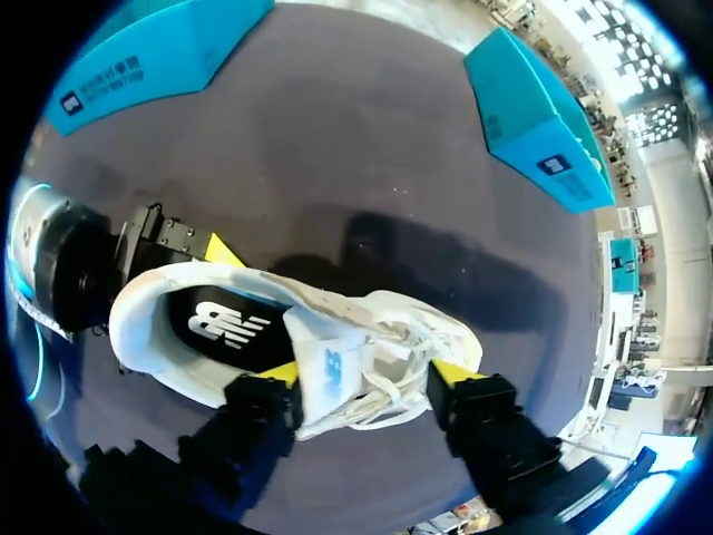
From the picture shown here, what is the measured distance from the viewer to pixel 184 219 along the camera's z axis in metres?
0.160

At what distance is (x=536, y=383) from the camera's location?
327mm

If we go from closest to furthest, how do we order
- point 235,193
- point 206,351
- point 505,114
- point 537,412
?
point 206,351, point 235,193, point 505,114, point 537,412

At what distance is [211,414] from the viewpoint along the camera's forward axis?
15.6cm

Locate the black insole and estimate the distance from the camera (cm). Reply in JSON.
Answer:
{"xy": [223, 323], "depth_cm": 13.7}

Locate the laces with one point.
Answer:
[390, 346]

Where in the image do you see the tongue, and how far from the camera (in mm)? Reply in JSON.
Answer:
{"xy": [326, 362], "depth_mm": 100}

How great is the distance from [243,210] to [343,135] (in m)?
0.130

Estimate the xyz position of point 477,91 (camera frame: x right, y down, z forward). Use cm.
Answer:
(19.7, -34.0, 30.7)

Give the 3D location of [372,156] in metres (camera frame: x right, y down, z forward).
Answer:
(0.001, -0.126, 0.230)

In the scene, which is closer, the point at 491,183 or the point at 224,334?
the point at 224,334

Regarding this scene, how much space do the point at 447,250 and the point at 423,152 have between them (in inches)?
4.88

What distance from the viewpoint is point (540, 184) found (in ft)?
1.133

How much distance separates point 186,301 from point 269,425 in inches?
4.64

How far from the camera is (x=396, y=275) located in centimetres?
23.2

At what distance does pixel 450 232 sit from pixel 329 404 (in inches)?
8.87

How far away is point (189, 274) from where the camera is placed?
0.313 ft

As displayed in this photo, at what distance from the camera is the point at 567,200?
36.9 cm

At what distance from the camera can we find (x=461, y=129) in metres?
0.285

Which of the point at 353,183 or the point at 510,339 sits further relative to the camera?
the point at 510,339
